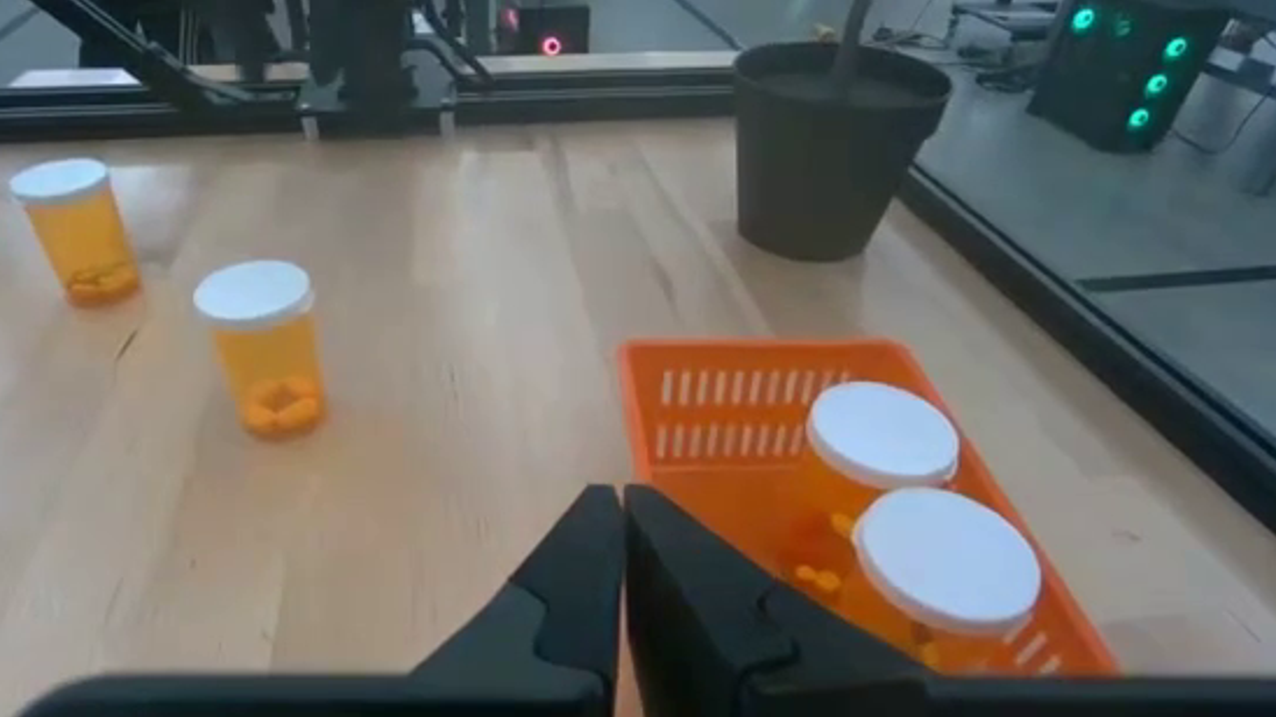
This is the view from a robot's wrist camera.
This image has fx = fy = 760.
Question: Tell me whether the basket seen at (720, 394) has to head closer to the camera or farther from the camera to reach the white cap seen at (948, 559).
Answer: closer

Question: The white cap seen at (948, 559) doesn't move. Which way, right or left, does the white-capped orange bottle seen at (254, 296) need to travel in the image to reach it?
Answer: right

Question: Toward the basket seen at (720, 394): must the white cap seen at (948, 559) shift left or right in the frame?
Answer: left

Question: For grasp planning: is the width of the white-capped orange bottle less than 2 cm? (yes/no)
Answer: No

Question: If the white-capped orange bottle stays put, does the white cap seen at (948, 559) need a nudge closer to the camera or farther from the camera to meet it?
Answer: farther

